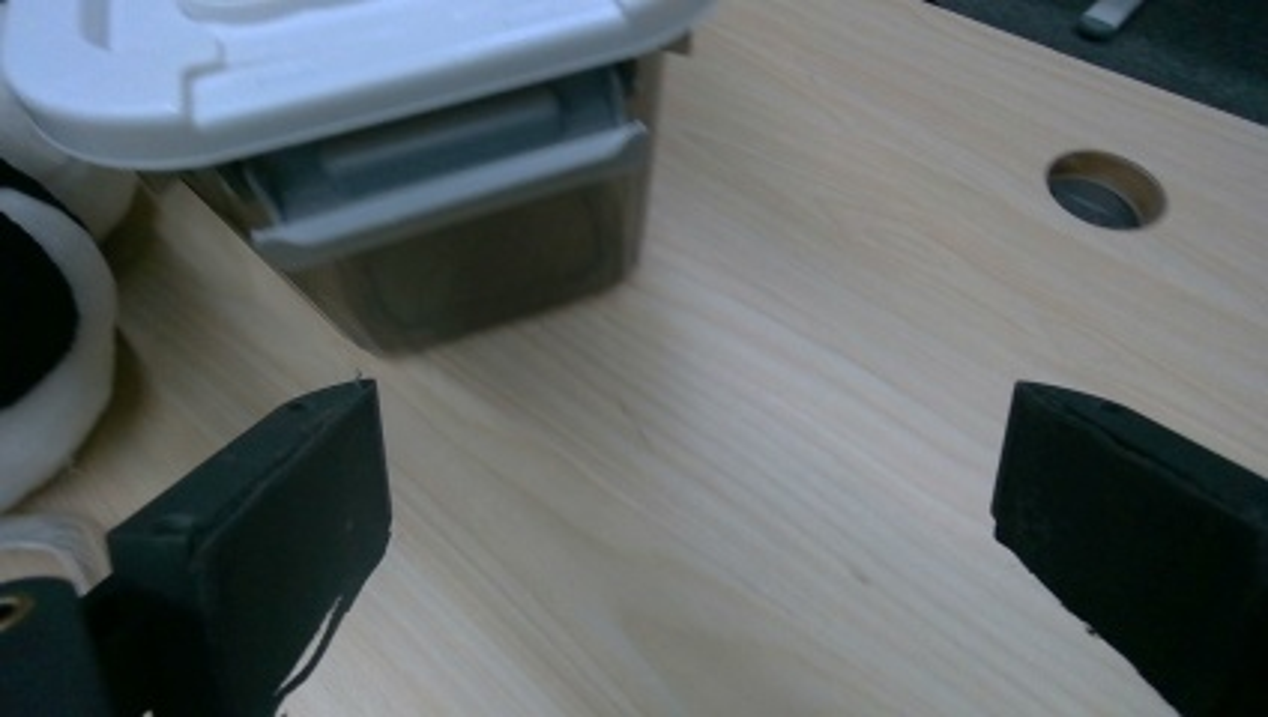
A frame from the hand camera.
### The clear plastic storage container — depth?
14.8 cm

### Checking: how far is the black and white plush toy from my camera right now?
20.4 cm

